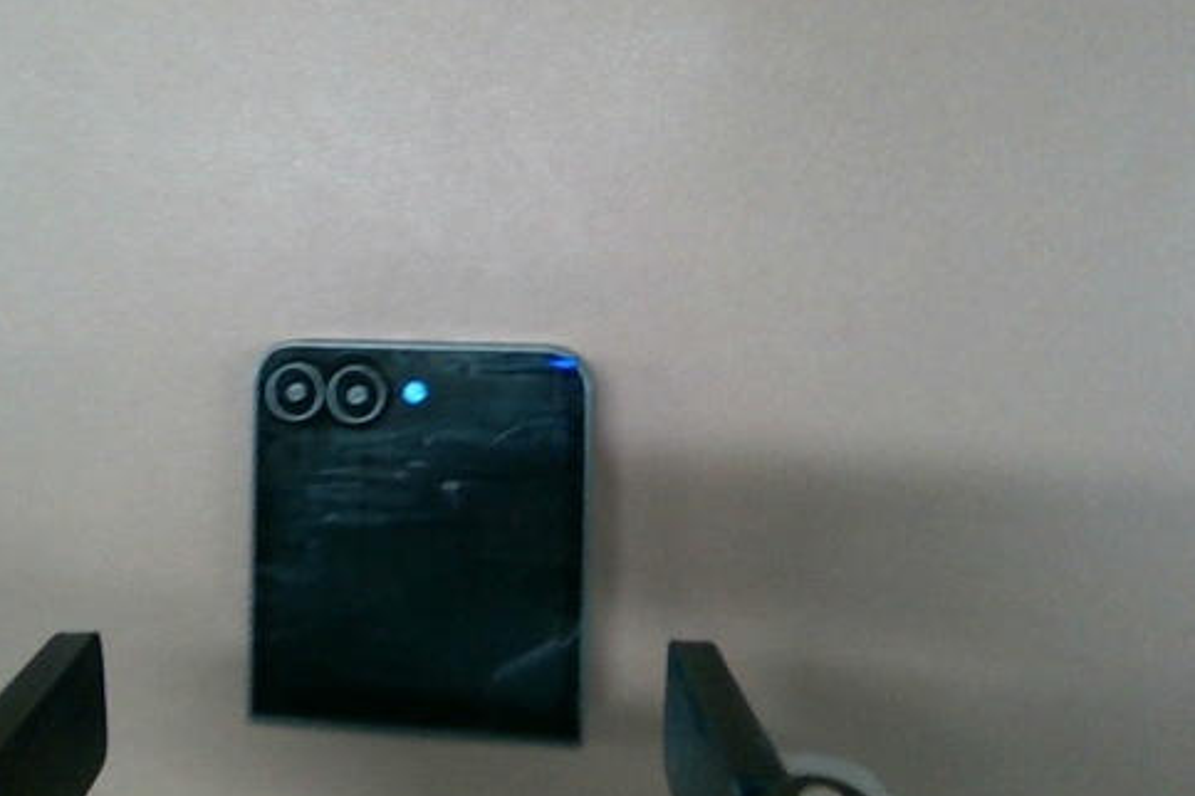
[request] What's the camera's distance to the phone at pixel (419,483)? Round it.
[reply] 8 inches
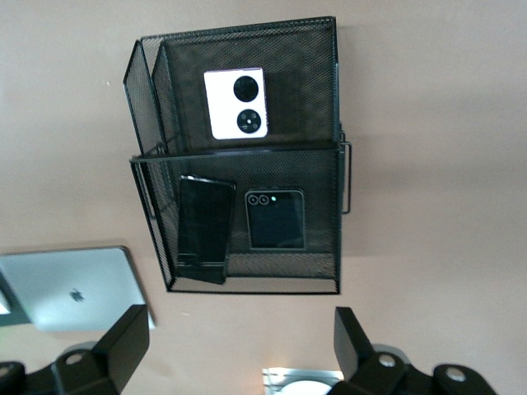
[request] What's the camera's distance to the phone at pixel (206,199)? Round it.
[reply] 16 inches
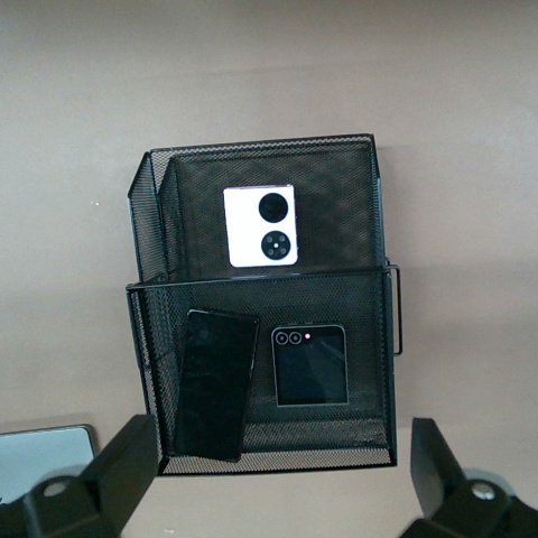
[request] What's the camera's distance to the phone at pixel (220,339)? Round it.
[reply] 17 inches
